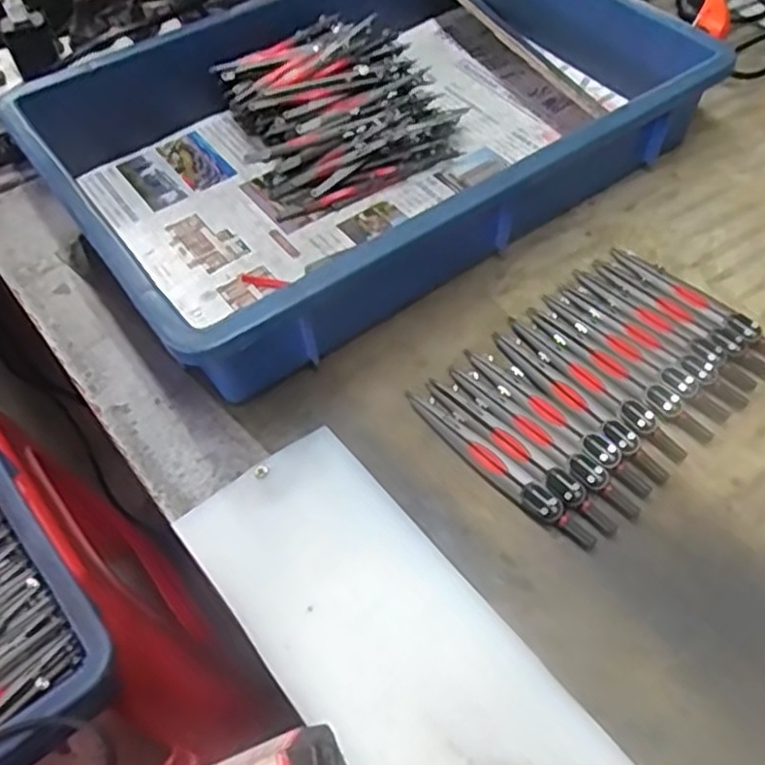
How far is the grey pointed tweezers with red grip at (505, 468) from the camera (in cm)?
39.2
